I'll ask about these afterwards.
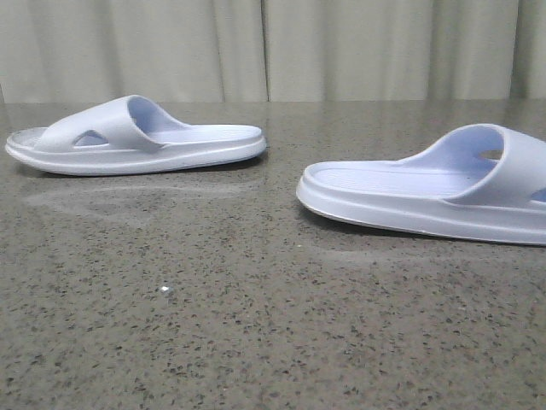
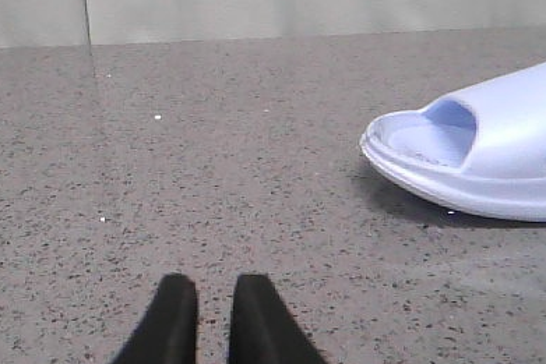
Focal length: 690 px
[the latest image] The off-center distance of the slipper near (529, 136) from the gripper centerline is 5.5 in right.
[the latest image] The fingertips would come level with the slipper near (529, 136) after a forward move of 7.2 in.
